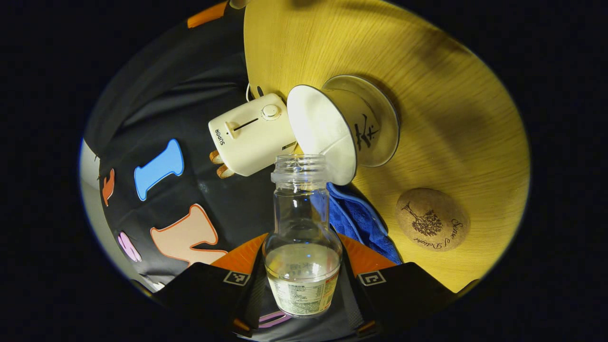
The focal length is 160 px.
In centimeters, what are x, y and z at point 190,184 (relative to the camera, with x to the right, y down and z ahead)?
(-41.7, 4.7, 44.8)

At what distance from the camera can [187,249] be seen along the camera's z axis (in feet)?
1.23

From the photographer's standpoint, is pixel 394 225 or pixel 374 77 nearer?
pixel 374 77

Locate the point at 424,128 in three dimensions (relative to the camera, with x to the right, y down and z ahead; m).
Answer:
(0.099, -0.042, 0.089)

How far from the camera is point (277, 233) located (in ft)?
0.34

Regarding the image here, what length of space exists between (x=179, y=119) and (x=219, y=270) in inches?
29.27

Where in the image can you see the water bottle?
(303,247)

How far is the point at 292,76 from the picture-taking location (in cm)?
20.8

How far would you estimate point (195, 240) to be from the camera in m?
0.40

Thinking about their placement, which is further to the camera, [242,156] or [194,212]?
[194,212]

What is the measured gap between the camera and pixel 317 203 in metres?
0.10

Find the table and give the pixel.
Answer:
(427, 61)

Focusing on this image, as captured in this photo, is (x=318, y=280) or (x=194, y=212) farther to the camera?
(x=194, y=212)

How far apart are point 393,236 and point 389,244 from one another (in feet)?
0.10

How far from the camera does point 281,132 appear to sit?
321 mm

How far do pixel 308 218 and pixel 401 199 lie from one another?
0.12 m

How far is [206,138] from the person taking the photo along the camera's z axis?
48.7 centimetres

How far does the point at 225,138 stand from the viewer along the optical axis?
0.953ft

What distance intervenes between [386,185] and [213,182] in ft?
1.72
